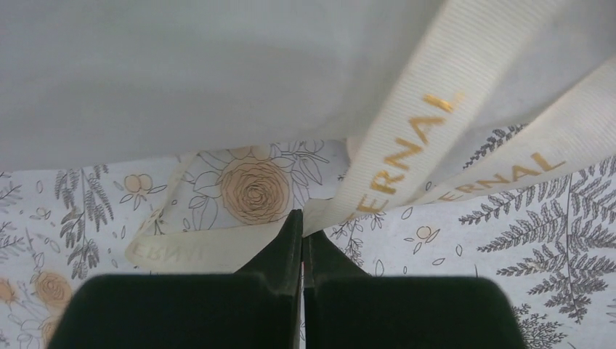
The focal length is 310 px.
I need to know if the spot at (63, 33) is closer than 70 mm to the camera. no
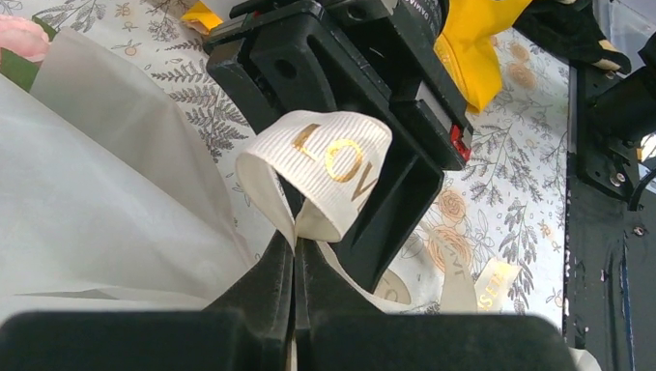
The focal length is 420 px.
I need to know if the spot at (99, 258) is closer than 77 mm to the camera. no
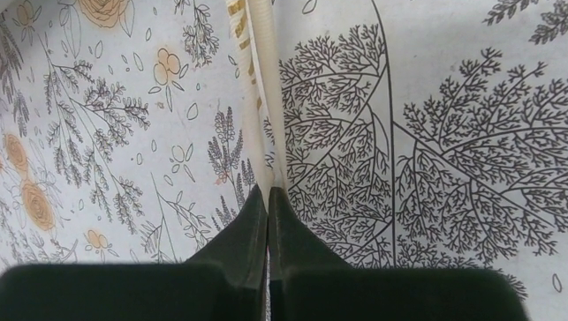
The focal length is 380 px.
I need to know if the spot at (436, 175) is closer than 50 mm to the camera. no
